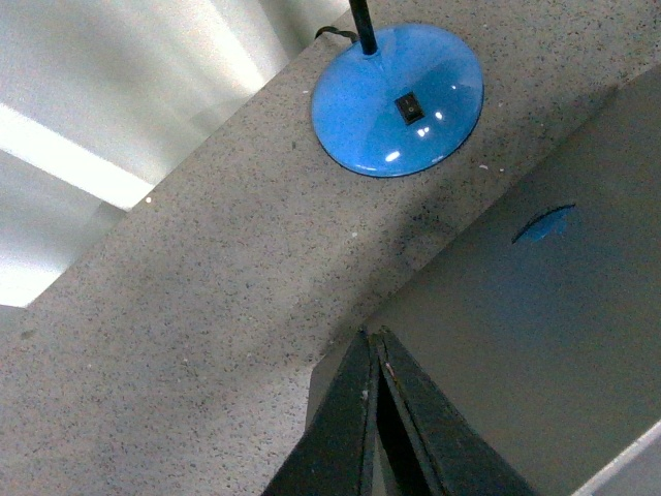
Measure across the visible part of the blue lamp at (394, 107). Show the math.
Physical span ≈ 13.7 cm
Edges: (368, 174), (428, 25)
Span in the image = √((428 - 368)² + (174 - 25)²) = 161 px
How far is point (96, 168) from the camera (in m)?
0.341
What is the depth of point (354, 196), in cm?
33.4
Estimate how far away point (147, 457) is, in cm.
31.9
